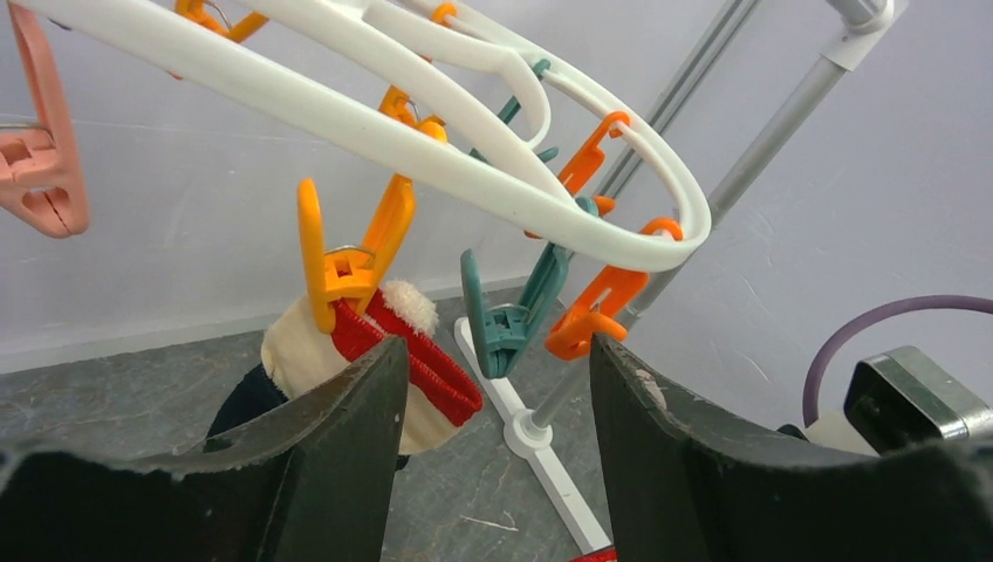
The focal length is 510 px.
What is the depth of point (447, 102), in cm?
14.3
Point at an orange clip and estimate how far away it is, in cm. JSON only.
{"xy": [346, 269], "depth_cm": 15.4}
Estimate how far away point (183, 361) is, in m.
0.519
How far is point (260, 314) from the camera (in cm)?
60.2
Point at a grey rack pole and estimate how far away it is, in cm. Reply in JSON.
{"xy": [826, 73], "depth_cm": 35.1}
